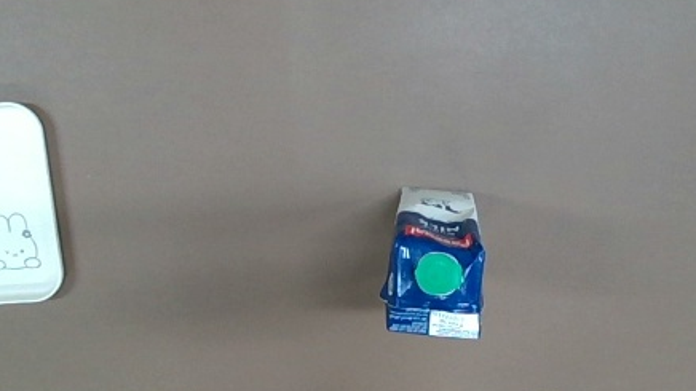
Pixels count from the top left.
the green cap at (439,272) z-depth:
457 mm.
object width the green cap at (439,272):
34 mm.
